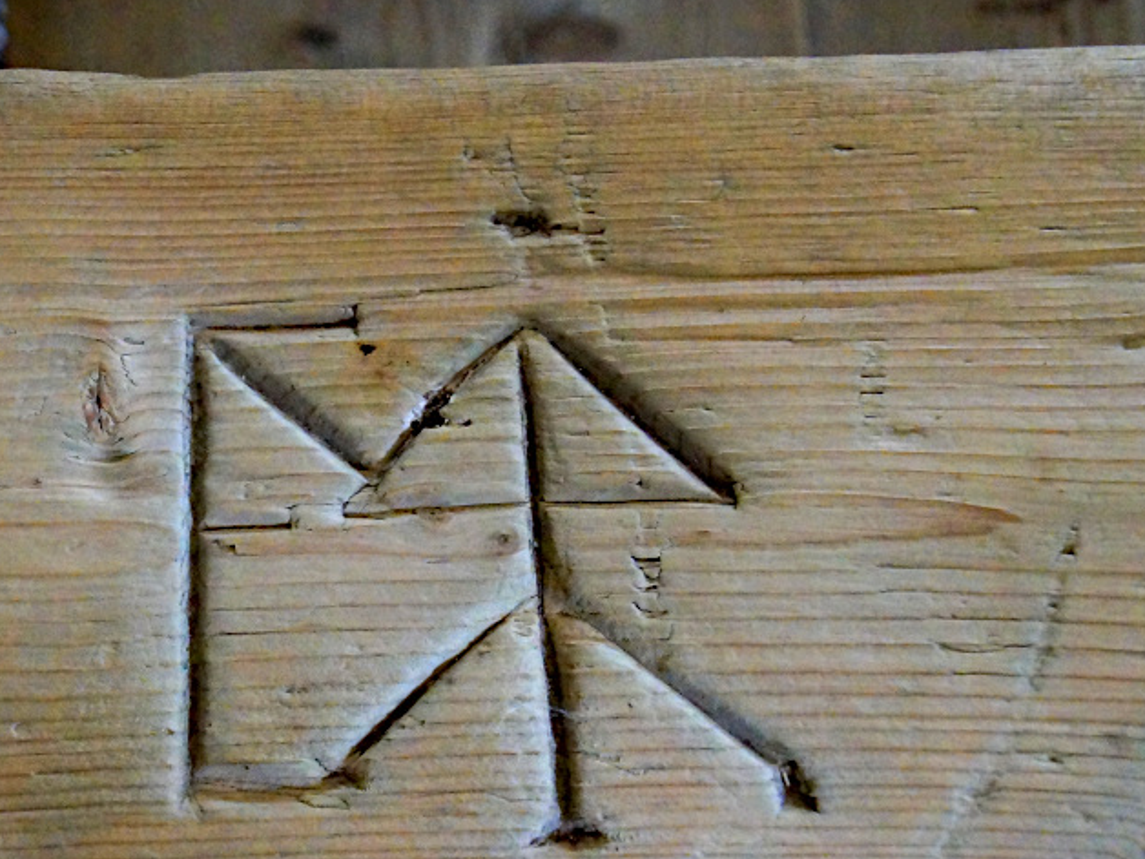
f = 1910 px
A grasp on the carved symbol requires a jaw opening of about 91 millimetres.
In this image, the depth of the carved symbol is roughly 319 millimetres.
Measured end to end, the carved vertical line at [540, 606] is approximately 81 millimetres.
